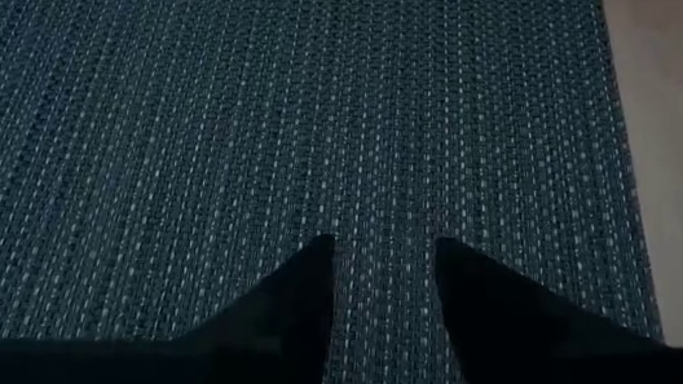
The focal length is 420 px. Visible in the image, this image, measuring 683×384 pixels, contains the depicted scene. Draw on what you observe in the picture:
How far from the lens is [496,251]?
0.160 metres

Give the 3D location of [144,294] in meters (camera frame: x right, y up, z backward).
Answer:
(-0.075, -0.039, -0.160)

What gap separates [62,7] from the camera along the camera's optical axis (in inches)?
8.30

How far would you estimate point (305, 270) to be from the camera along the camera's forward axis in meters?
0.083

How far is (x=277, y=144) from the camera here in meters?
0.182

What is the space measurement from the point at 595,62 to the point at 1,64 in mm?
283

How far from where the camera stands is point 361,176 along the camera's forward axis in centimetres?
17.6

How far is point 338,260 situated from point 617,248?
0.355ft

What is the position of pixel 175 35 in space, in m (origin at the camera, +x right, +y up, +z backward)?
(-0.082, 0.077, -0.204)

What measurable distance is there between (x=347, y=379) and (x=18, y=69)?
0.677 ft

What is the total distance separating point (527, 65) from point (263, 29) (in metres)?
0.128

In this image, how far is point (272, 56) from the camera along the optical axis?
199 millimetres

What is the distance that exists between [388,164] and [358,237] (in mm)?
34

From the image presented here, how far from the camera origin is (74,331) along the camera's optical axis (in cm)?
15.4

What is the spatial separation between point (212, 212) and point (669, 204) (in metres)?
0.185

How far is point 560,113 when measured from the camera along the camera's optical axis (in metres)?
0.184

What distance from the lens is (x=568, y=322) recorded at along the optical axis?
0.063 metres

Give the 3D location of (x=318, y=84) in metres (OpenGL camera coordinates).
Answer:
(-0.011, 0.050, -0.194)
